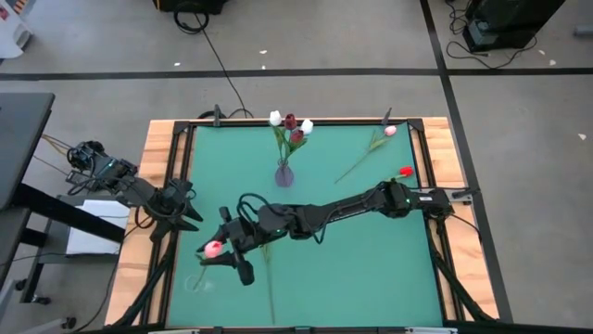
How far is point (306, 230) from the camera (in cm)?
68.2
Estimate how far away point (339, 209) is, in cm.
69.6
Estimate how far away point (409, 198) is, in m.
0.743
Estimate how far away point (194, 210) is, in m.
0.819
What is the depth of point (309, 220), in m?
0.690
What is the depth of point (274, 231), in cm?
62.6
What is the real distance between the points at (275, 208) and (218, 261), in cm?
17.4
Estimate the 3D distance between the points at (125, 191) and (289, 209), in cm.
36.9
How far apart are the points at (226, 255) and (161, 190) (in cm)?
26.9
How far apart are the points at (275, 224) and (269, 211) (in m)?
0.031
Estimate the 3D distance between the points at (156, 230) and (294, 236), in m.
0.333
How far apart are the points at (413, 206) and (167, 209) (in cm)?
62.1
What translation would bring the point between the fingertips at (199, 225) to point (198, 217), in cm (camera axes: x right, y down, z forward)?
-0.4, -2.2, 0.5
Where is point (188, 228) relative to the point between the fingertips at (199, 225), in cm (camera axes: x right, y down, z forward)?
-2.0, 0.1, -3.0
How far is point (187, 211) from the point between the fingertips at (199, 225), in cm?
5.3
